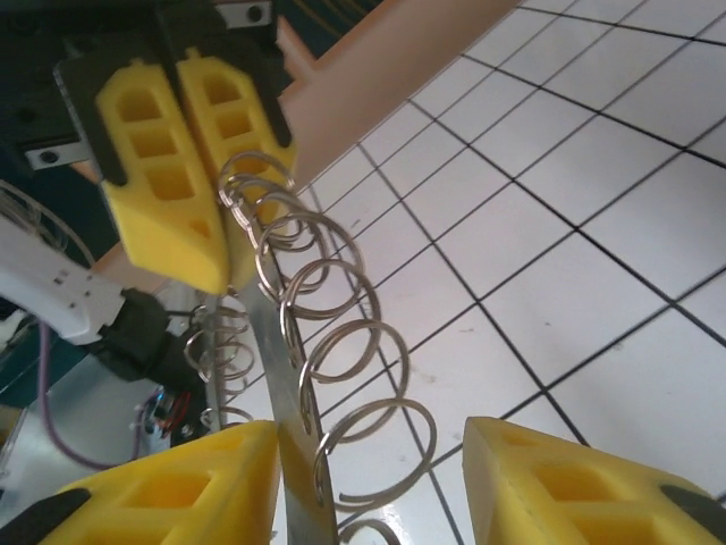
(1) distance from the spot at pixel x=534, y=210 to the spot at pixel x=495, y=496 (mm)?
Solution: 375 millimetres
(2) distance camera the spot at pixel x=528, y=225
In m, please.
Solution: 0.401 metres
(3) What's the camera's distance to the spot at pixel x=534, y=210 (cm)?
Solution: 40.6 centimetres
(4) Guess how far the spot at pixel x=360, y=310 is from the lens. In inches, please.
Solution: 18.4 inches
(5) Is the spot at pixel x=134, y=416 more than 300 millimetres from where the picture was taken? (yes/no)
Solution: yes
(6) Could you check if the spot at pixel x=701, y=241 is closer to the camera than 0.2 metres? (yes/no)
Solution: no
